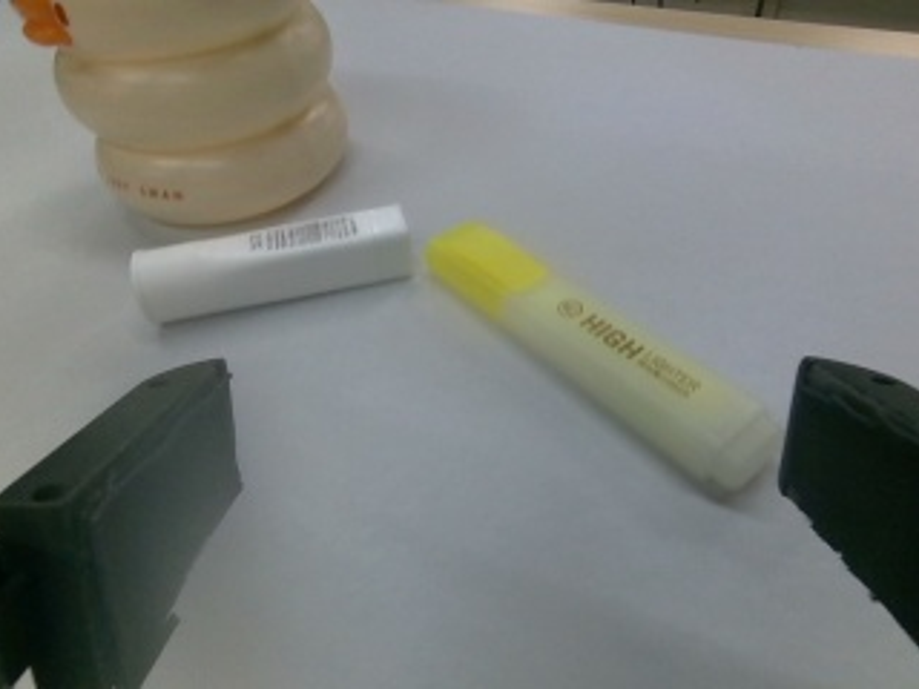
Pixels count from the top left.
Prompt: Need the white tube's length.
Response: 0.086 metres.

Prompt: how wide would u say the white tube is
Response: 0.023 metres.

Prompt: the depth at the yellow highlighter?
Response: 0.166 metres.

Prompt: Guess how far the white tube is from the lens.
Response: 0.197 metres.

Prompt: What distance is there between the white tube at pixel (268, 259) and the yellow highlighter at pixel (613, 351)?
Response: 0.109 metres.

